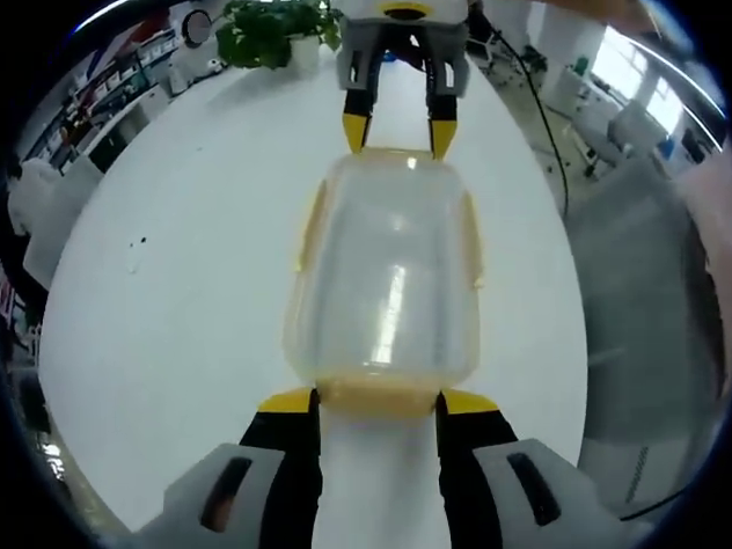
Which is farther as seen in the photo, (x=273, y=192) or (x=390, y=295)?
(x=273, y=192)

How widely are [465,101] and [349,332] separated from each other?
1.634 feet

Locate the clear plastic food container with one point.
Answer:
(385,275)

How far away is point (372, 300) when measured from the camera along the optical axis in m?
0.202

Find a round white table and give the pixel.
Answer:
[171, 286]

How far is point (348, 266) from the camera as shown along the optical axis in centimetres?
21.7

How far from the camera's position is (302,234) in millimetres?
238

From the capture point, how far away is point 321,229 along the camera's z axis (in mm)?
233

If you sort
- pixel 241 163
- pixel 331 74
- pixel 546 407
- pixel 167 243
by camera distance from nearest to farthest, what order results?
1. pixel 546 407
2. pixel 167 243
3. pixel 241 163
4. pixel 331 74

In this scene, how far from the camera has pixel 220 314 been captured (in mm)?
206

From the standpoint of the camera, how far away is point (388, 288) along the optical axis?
0.205m

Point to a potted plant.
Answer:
(275, 31)

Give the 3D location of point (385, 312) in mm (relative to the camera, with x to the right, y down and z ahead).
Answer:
(15, 30, 198)

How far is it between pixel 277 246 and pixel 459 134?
313mm

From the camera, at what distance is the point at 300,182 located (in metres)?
0.275

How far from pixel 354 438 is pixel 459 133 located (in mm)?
416

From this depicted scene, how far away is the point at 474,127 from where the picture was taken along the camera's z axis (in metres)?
0.334

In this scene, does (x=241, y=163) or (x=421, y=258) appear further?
(x=241, y=163)

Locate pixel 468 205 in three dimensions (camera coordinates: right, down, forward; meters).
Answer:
(0.114, -0.077, 0.251)

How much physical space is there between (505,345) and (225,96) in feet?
2.668
